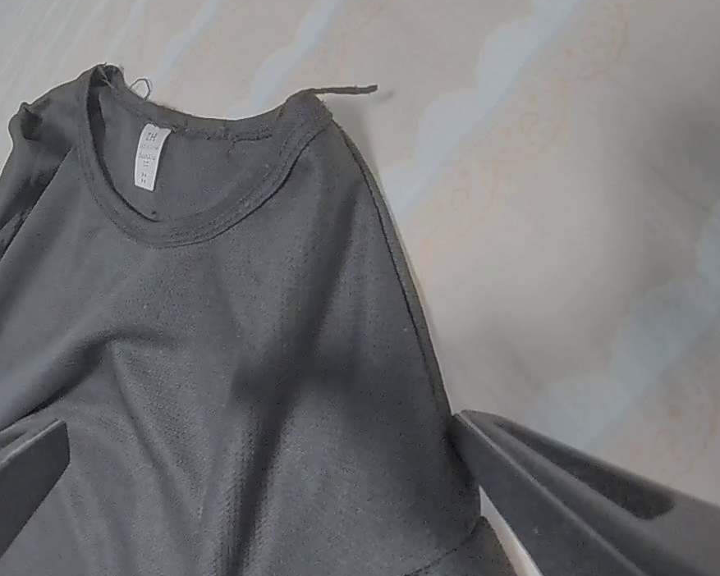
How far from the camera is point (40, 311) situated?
0.193 meters

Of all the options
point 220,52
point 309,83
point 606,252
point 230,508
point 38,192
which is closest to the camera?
point 606,252

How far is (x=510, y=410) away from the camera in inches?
4.20

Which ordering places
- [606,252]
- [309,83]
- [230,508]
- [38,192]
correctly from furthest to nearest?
1. [38,192]
2. [309,83]
3. [230,508]
4. [606,252]

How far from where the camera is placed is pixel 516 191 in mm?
111

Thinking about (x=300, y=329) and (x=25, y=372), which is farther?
(x=25, y=372)

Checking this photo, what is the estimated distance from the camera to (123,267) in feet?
0.551

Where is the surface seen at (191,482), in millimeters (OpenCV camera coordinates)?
(-54, 69, 135)

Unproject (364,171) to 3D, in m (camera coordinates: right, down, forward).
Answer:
(0.002, -0.035, 0.128)

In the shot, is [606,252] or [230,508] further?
[230,508]

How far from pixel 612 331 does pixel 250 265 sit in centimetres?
10.5

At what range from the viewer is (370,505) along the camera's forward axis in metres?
0.110

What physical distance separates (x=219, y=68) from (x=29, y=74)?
0.318m

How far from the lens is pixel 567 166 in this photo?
0.106 meters

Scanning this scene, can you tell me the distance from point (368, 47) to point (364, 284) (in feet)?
0.273

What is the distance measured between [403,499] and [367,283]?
0.190 feet

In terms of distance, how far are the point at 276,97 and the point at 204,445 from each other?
0.132m

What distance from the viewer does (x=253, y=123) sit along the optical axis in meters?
0.148

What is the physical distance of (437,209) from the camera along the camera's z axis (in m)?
0.121

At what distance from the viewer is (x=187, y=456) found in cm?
13.8

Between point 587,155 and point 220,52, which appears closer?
point 587,155

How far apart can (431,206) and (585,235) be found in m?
0.042

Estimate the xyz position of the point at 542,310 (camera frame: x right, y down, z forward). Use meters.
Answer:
(0.045, 0.006, 0.106)
